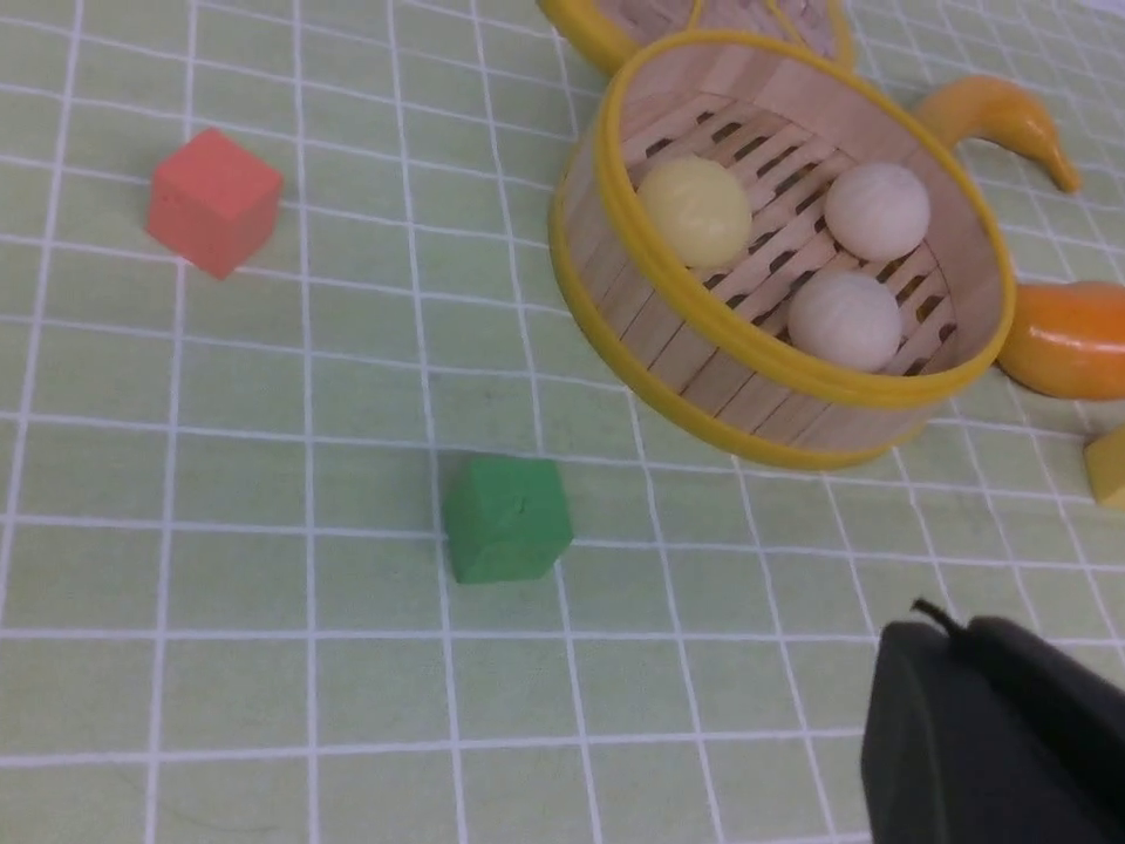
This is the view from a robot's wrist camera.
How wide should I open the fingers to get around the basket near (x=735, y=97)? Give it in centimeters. Roughly 20.7 centimeters.
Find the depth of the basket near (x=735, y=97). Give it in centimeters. Roughly 56.8 centimeters.
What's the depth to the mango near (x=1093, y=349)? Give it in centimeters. Roughly 55.6 centimeters.
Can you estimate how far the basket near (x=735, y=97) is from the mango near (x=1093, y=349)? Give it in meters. Roughly 0.230 meters.
